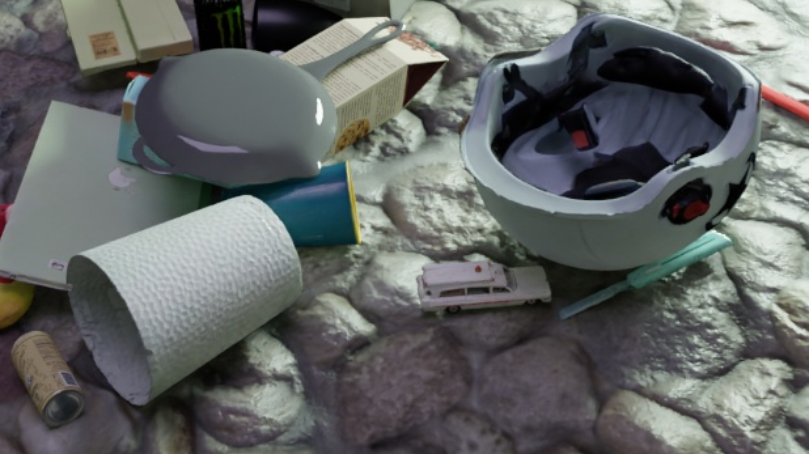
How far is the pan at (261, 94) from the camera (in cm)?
117.8
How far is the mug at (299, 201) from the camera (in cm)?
111.7
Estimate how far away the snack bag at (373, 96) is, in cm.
127.2
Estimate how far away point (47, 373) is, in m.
0.977
